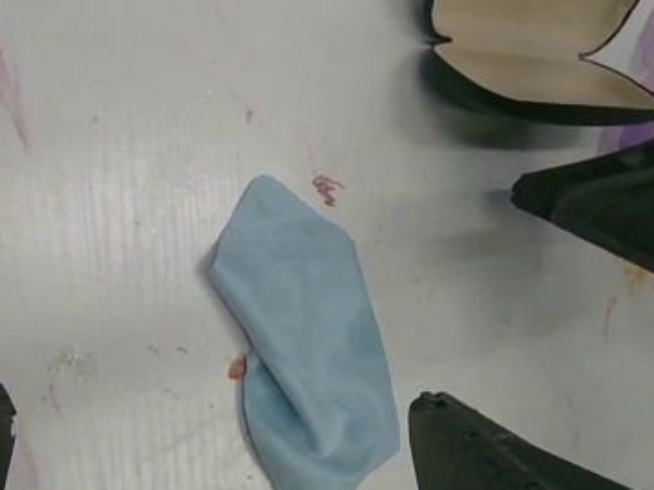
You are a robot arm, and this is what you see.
camera range to the open black case seen at (541, 8) (centimetres) = 42
depth of the surface at (254, 218) (centimetres) = 31
far object the surface at (525, 454) vs the surface at (172, 346) = surface at (172, 346)
the surface at (333, 293) depth from viewpoint (centimetres) = 33
the surface at (139, 83) range from camera (centimetres) = 28
real distance the open black case seen at (541, 8) to the surface at (333, 293) (centimetres) = 21
